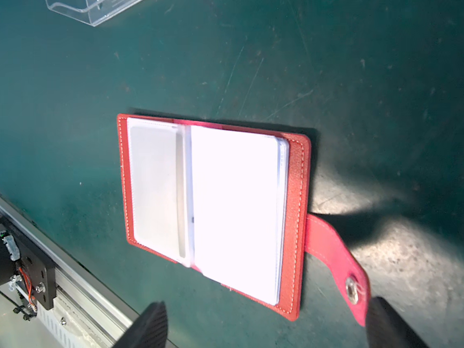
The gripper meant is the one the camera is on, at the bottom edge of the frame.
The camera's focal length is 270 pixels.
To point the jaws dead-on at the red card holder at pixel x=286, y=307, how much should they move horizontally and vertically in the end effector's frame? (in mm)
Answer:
Go 19 millimetres to the right and 56 millimetres down.
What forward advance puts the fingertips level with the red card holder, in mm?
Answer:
It's 51 millimetres.
